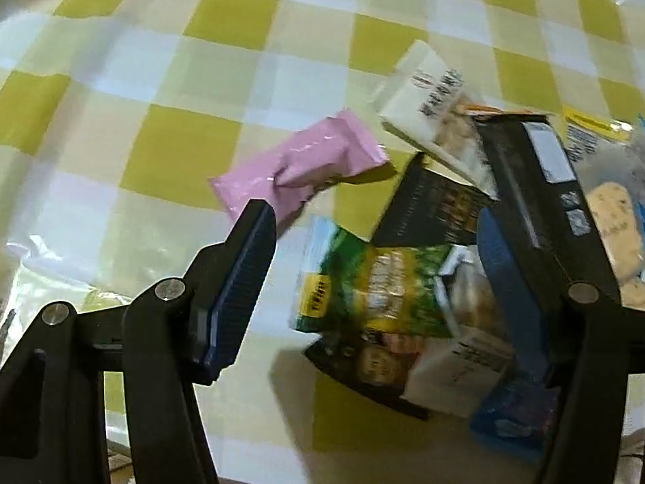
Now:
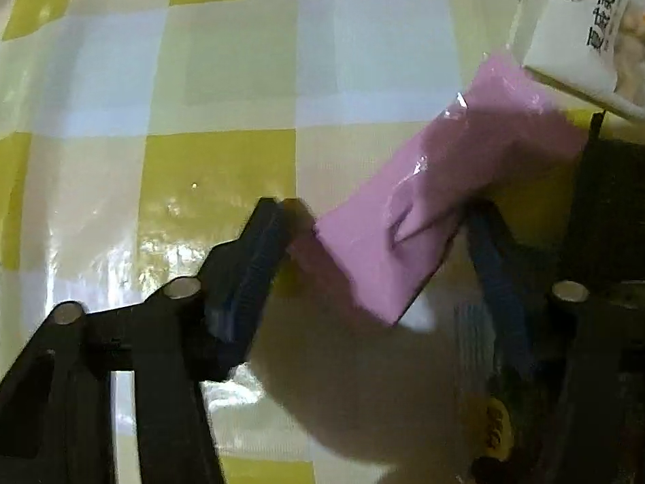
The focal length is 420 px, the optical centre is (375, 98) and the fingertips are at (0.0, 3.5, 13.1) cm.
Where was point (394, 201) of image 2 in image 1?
[279, 162]
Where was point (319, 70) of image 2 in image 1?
[262, 95]
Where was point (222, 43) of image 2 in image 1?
[210, 67]
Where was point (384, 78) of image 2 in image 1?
[297, 107]
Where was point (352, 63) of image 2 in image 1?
[281, 95]
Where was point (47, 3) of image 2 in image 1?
[95, 3]
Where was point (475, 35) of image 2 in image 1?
[359, 99]
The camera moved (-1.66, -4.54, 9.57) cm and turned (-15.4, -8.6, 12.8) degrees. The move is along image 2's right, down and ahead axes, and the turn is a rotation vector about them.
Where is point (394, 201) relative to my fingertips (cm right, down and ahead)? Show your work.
Same point in image 1: (279, 162)
Lens distortion: small
Corrected for the turn = (279, 162) rotated by (15.4, 8.6, -12.8) degrees = (348, 61)
Disparity in y = 61 - 201 = -140 px
Pixels from centre = 61 - 98 = -37 px
Depth = (focal length * move down - pixels from centre * move ahead) / disparity = (420 * (-4.54) - (-37) * 9.57) / (-140) = (-1906.8 - (-354.09)) / (-140) = -1552.71 / (-140) = 11.1 cm
Right of the camera = (x - centre x) * depth / focal length = (394 - 375) * 11.1 / 420 = 0.5 cm
Down from the camera = (y - centre y) * depth / focal length = (201 - 98) * 11.1 / 420 = 2.7 cm
Offset = (right, down, depth) - fingertips = (0.5, 2.7, 11.1) - (0.0, 3.5, 13.1) = (0.5, -0.8, -2.0) cm
Between the fingers? maybe
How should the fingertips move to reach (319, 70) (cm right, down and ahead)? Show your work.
Same point in image 1: (262, 95)
Lens distortion: small
Corrected for the turn = (262, 95) rotated by (15.4, 8.6, -12.8) degrees = (314, 0)
Disparity in y = 0 - 70 = -70 px
Pixels from centre = 0 - 98 = -98 px
Depth = (focal length * move down - pixels from centre * move ahead) / disparity = (420 * (-4.54) - (-98) * 9.57) / (-70) = (-1906.8 - (-937.86)) / (-70) = -968.94 / (-70) = 13.8 cm
Right of the camera = (x - centre x) * depth / focal length = (319 - 375) * 13.8 / 420 = -1.8 cm
Down from the camera = (y - centre y) * depth / focal length = (70 - 98) * 13.8 / 420 = -0.9 cm
Offset = (right, down, depth) - fingertips = (-1.8, -0.9, 13.8) - (0.0, 3.5, 13.1) = (-1.8, -4.4, 0.7) cm
Between the fingers? no
